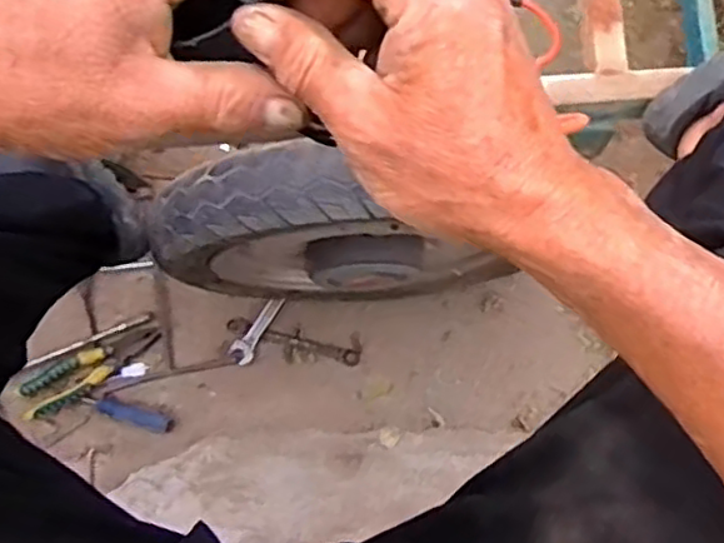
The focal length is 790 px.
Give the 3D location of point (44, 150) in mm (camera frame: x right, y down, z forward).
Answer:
(-106, -40, 277)

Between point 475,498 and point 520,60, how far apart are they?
0.958ft

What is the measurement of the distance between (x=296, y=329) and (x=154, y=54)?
2.600ft

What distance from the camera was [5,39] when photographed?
25.7cm

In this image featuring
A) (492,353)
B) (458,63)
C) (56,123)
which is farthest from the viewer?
(492,353)

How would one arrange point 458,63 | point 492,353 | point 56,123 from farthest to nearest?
point 492,353 → point 56,123 → point 458,63

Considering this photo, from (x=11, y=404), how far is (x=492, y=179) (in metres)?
0.954

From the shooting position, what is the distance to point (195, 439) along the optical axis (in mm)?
1034

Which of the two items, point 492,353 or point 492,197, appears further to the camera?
point 492,353

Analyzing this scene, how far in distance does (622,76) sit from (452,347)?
1.421 feet

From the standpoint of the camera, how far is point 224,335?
106.6 centimetres

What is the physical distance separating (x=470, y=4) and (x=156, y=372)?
2.968 ft

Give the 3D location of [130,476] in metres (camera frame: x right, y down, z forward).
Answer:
(-0.290, 0.258, 1.025)

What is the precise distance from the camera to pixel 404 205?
26.7cm

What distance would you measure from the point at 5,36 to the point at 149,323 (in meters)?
0.849

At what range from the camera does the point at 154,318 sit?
3.531 ft

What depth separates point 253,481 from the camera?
987mm

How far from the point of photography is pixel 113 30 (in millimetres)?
261

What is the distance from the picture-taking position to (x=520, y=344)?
1.003 meters

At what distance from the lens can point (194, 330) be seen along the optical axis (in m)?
1.072

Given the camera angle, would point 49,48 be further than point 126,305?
No

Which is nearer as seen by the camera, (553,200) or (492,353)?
(553,200)

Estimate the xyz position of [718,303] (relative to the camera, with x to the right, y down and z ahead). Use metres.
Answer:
(0.116, 0.010, 0.245)
